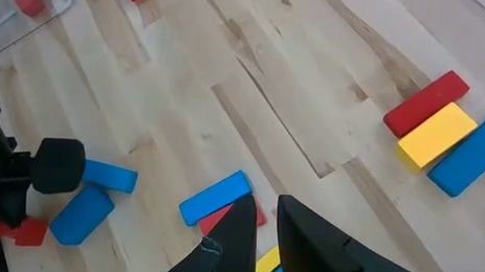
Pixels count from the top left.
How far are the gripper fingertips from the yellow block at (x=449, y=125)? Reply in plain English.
My estimate: 10.0 inches.
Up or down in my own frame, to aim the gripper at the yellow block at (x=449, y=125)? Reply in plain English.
The gripper should go down.
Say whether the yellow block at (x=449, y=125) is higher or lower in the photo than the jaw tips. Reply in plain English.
The yellow block at (x=449, y=125) is higher in the photo.
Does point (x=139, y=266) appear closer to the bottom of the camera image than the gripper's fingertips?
Yes.
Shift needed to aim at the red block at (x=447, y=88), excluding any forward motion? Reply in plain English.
Shift it 7.1 inches right and 0.1 inches up.
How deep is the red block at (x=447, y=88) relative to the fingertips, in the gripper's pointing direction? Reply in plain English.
About 8.7 inches, forward only.
